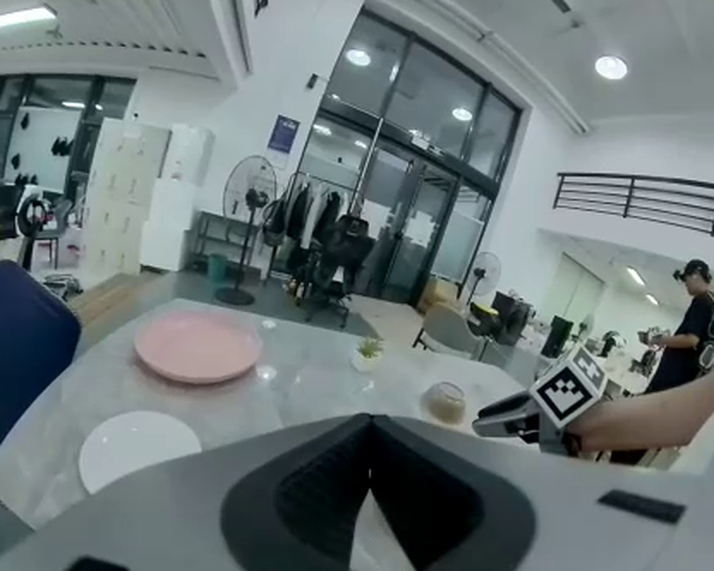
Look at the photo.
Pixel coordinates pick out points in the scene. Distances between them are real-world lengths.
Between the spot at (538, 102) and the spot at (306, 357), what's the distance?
614 cm

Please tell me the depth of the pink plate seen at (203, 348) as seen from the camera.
49 cm

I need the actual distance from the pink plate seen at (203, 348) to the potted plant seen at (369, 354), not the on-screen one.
37 cm

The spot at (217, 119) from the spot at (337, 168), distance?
175 cm

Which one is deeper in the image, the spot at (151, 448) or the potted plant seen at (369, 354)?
the potted plant seen at (369, 354)

